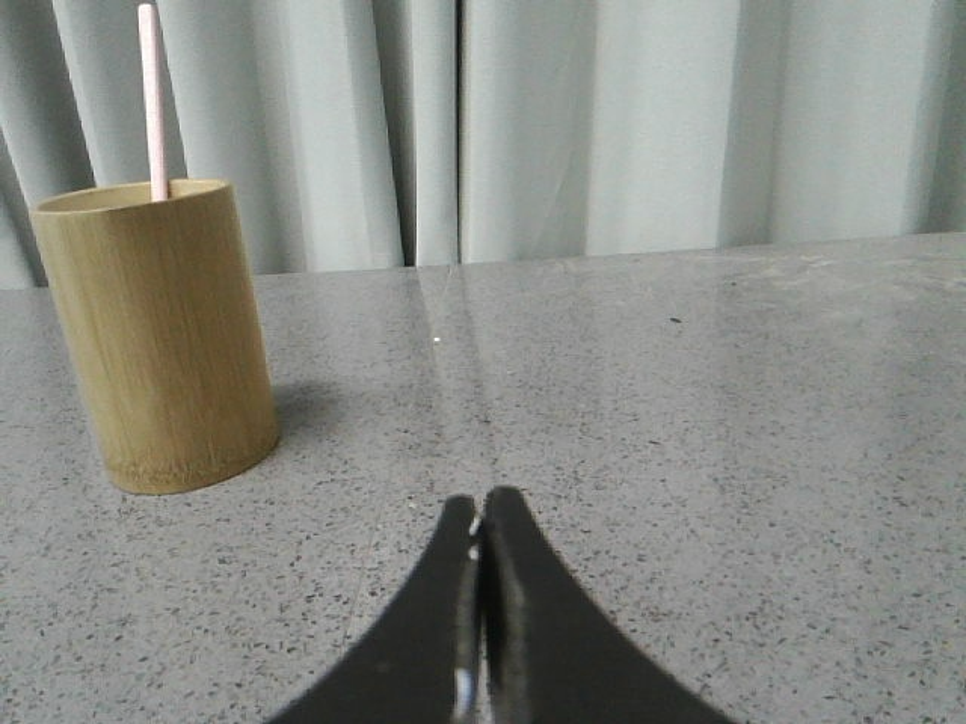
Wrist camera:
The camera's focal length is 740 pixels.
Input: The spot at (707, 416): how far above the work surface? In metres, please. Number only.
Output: 0.000
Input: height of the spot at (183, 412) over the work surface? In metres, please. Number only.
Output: 0.039
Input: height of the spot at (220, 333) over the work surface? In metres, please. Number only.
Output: 0.069
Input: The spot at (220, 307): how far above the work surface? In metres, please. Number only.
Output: 0.080
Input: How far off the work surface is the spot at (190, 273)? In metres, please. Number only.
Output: 0.098
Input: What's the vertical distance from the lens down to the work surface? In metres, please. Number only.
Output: 0.171
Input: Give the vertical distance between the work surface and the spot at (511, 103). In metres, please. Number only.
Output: 0.136
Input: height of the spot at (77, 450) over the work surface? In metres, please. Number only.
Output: 0.000
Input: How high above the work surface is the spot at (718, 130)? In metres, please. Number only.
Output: 0.102
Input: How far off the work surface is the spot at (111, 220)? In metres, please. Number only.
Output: 0.124
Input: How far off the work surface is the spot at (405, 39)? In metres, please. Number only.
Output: 0.193
